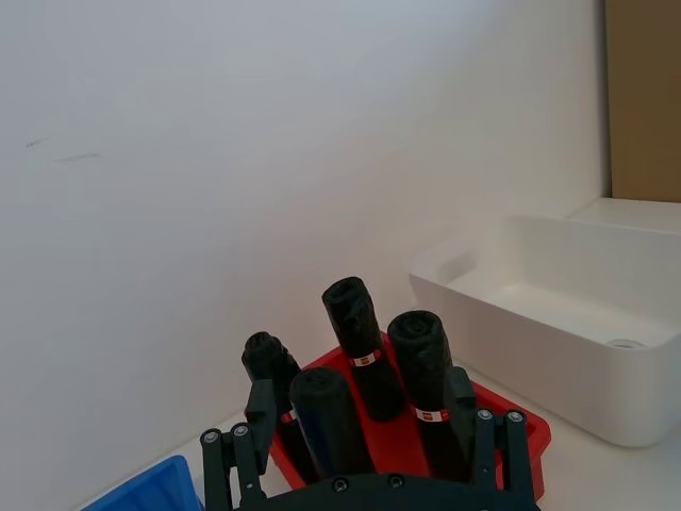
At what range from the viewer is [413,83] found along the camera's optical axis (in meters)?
0.582

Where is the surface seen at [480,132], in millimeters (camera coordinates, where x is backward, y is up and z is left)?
(-655, 184, -216)

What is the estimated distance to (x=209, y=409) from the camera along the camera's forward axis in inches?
20.47

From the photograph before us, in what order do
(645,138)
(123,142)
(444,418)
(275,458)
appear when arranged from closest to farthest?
(444,418)
(275,458)
(123,142)
(645,138)

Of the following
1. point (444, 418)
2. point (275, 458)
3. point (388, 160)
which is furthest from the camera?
point (388, 160)

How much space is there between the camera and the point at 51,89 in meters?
0.393

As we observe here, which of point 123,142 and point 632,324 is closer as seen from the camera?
point 123,142

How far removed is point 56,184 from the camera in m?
0.406

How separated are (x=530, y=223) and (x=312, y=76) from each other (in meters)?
0.340

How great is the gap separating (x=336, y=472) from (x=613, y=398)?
22.2 cm

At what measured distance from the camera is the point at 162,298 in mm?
471

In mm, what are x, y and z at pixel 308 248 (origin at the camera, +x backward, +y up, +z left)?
(-549, 2, 45)

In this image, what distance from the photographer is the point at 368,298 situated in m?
0.410

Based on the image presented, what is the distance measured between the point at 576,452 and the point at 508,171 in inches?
18.28

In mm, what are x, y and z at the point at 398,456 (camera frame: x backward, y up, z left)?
(-408, -201, -54)

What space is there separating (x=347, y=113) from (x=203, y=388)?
389 millimetres

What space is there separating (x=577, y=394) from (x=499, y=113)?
465mm

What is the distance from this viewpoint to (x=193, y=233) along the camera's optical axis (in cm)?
47.5

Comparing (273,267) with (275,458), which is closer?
(275,458)

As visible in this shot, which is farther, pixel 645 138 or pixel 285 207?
pixel 645 138

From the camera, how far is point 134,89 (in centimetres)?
42.5

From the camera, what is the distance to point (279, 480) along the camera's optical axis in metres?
0.426

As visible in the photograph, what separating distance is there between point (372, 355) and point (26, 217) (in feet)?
1.182
